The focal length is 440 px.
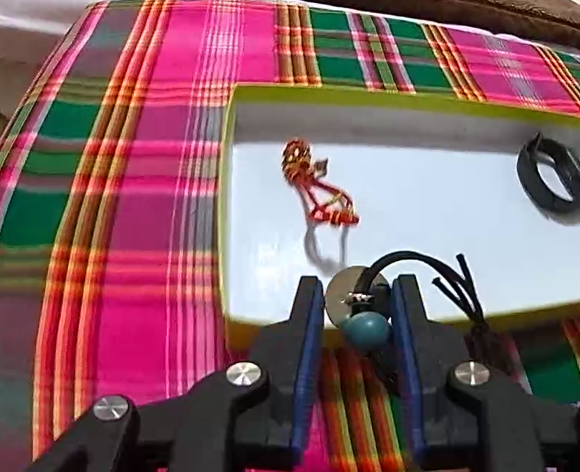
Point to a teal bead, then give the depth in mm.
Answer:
[366,328], 119 mm

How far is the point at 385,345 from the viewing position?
0.121 metres

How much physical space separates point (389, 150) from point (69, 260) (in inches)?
7.91

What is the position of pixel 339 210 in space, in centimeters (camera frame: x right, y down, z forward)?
(2.7, -1.4, 23.9)

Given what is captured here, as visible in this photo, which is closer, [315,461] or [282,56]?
[315,461]

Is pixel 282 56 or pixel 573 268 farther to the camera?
pixel 282 56

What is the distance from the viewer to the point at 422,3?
1.584ft

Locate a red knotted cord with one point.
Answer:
(316, 188)

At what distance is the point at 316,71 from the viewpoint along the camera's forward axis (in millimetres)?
319

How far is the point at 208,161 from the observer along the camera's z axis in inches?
9.99

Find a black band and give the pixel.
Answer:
(553, 177)

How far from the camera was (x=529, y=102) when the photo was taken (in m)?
0.339

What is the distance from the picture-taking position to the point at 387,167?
26.4 centimetres

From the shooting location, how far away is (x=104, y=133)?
25.5cm

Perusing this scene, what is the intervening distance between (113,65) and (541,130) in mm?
328

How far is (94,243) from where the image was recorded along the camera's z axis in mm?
212

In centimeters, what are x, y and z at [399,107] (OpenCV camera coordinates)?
(6.9, -8.2, 26.8)

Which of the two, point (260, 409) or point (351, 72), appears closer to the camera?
point (260, 409)

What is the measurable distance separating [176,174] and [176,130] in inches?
1.45

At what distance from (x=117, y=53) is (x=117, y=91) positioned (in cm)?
4.8
